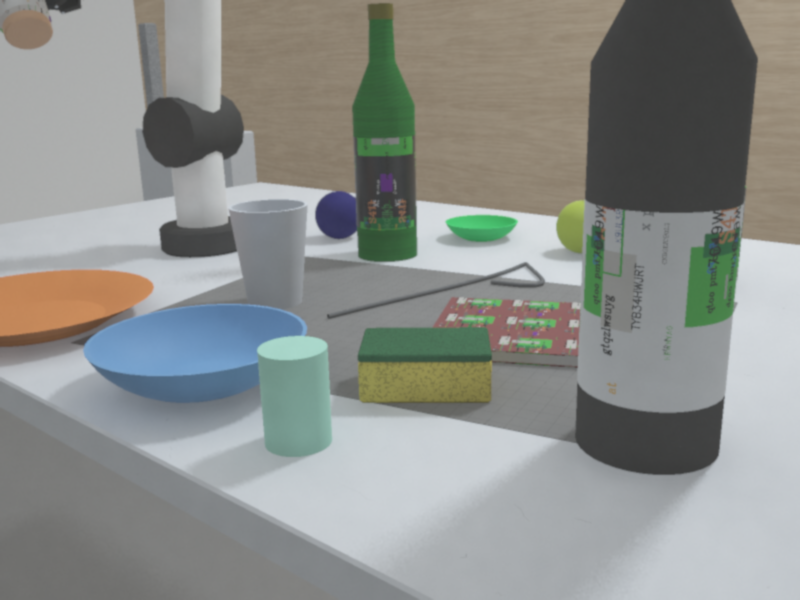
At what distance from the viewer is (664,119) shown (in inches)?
16.28

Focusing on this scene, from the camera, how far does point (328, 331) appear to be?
0.735m

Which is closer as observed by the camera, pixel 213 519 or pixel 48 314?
pixel 213 519

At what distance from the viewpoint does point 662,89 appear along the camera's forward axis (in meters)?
0.410

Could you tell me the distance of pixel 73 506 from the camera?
2.117 meters

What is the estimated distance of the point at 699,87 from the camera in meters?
0.406

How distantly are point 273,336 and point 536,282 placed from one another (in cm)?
33.8

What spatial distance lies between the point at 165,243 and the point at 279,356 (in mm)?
610

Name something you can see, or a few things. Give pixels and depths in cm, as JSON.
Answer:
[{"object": "sponge", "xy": [425, 365], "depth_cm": 56.6}]

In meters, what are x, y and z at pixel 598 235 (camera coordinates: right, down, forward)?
(0.113, -0.037, 0.455)

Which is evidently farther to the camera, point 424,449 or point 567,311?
point 567,311

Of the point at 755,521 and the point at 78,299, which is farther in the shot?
the point at 78,299

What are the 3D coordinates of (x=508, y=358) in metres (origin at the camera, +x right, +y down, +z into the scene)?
(0.088, 0.047, 0.647)

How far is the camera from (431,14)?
367.0 cm

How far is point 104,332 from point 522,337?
0.338 meters

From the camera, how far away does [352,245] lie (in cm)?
108.1

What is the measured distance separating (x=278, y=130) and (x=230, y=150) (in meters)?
3.619

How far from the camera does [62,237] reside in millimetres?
1181
